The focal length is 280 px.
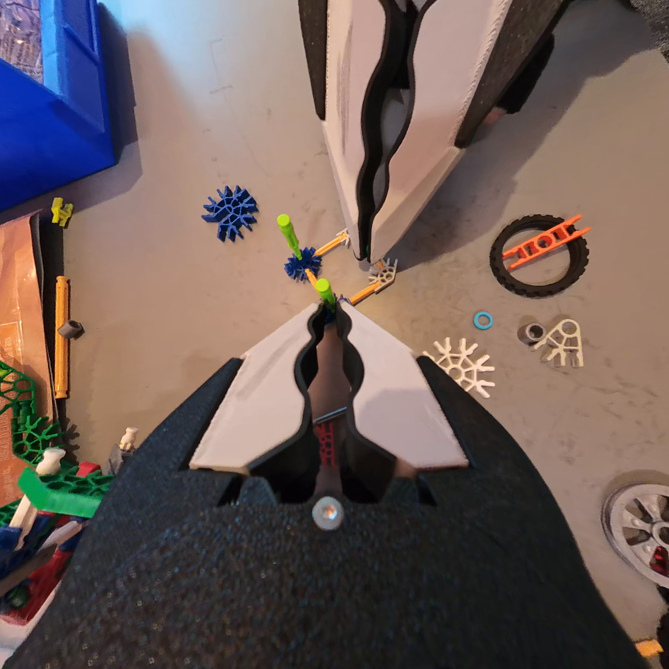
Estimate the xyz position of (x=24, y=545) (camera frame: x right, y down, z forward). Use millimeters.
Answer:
(-111, 76, 101)

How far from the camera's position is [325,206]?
0.181 meters

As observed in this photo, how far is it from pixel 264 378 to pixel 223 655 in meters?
0.058

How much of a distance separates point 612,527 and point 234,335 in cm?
20.8

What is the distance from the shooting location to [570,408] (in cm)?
13.8

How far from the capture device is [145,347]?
185 millimetres

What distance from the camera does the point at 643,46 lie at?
16.2 centimetres

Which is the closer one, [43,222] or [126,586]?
[126,586]

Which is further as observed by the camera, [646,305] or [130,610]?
[646,305]

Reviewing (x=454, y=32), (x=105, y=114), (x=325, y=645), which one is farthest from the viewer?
(x=105, y=114)

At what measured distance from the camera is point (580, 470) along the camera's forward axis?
13.3 centimetres

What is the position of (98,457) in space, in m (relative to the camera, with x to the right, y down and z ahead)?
(-0.149, 0.078, 0.177)

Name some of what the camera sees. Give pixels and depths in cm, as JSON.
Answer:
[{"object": "grey connector", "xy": [384, 274], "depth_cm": 16.2}, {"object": "green peg", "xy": [324, 292], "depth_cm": 12.4}, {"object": "table", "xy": [174, 290], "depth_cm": 18.9}, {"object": "blue hub", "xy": [329, 314], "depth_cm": 13.0}]

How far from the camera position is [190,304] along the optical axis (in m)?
0.185

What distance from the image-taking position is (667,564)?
11.7 cm

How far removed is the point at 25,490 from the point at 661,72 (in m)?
0.359

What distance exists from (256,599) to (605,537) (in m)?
0.168

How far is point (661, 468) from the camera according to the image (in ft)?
0.420
